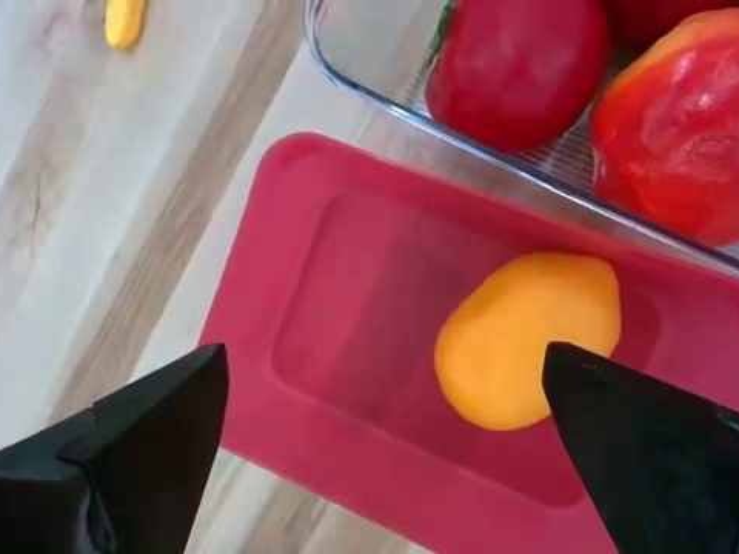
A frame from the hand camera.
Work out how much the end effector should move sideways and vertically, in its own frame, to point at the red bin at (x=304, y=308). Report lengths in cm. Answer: left 3.0 centimetres, down 4.5 centimetres
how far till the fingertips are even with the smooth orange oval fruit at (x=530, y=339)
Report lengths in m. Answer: 0.068 metres
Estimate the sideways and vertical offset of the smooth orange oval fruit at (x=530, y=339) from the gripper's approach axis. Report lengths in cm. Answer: right 5.9 centimetres, down 2.6 centimetres
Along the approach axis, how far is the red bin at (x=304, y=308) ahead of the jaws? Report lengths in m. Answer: 0.141 metres
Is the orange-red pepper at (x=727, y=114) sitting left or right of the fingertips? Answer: right
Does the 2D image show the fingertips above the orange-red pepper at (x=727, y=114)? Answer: no
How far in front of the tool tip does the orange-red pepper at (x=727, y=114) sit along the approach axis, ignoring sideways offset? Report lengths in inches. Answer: 2.3 inches
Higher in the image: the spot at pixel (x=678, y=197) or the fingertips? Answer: the spot at pixel (x=678, y=197)
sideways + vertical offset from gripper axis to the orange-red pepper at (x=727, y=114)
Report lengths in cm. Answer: right 10.4 centimetres, up 5.2 centimetres
